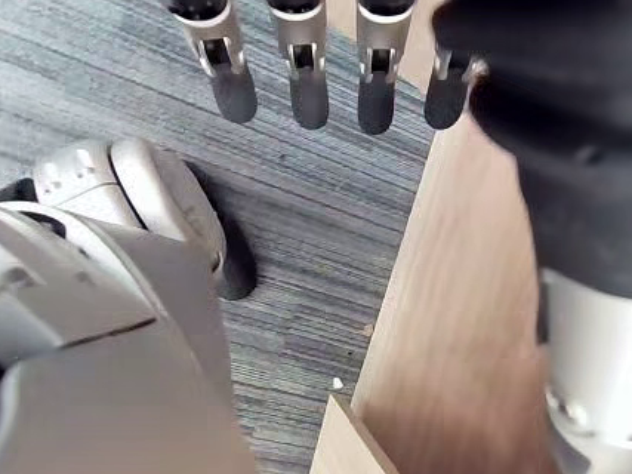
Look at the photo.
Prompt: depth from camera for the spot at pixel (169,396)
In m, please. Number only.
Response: 0.120

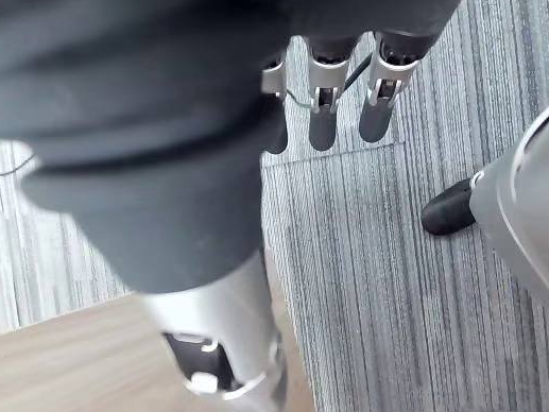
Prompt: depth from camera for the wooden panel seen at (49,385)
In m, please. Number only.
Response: 0.254

